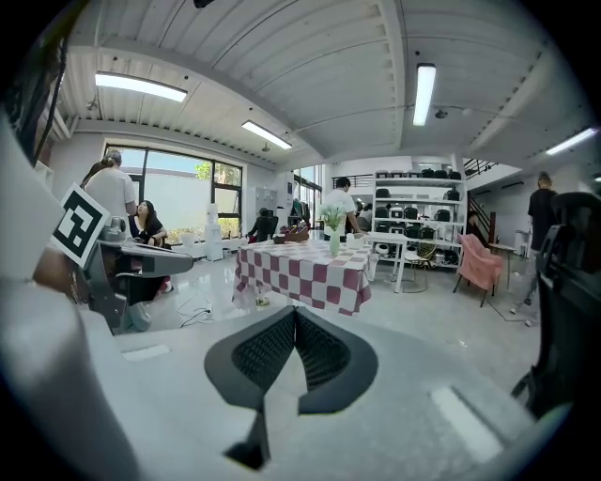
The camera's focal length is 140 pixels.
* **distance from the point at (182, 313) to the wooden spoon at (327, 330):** not found
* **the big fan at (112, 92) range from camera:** no big fan in view
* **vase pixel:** (333, 245)
